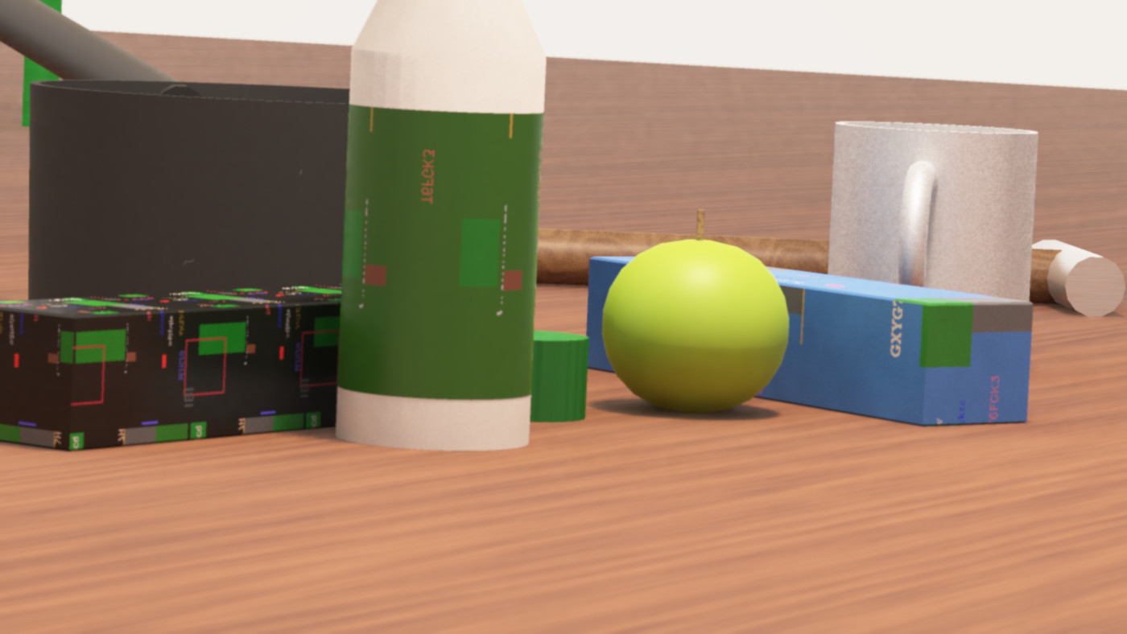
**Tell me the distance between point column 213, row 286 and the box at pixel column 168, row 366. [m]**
0.17 meters.

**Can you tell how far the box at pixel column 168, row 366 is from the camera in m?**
1.24 meters.

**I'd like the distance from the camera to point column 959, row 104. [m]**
5.12 meters.

